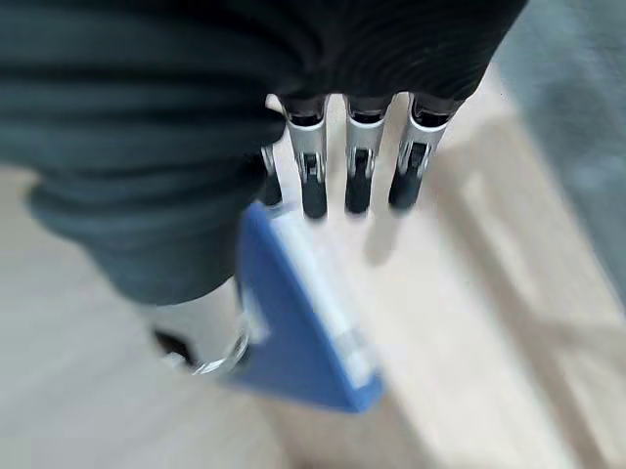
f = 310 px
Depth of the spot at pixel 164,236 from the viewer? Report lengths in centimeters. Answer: 7.4cm
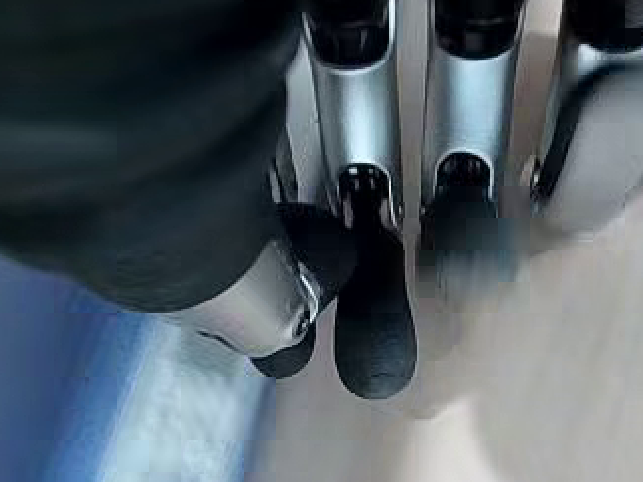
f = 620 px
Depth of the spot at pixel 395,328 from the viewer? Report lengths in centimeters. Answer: 11.5cm
